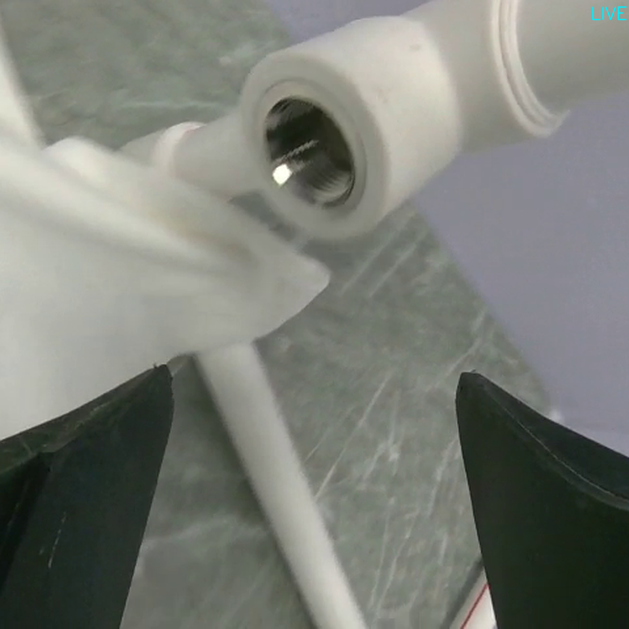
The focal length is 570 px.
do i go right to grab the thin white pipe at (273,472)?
no

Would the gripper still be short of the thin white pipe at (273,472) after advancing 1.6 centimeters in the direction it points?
yes

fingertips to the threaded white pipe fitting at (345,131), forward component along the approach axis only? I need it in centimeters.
1.0 centimeters

